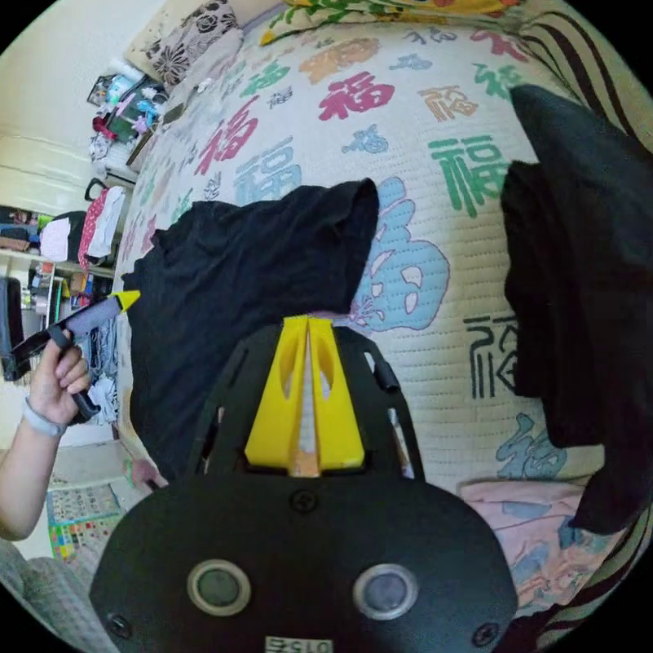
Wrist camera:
I need to know if the spot at pixel (151, 406) is closer than 690 mm to the camera. Reply YES or NO. YES.
What depth does the camera see the spot at pixel (334, 218) at? 235 mm.
depth from camera for the spot at pixel (324, 217) 242 mm.
I'd like the distance from the camera to the spot at pixel (375, 227). 227 mm.
Report the depth value at the spot at pixel (199, 249). 357 mm.
Camera distance of the spot at pixel (364, 164)? 238 mm.
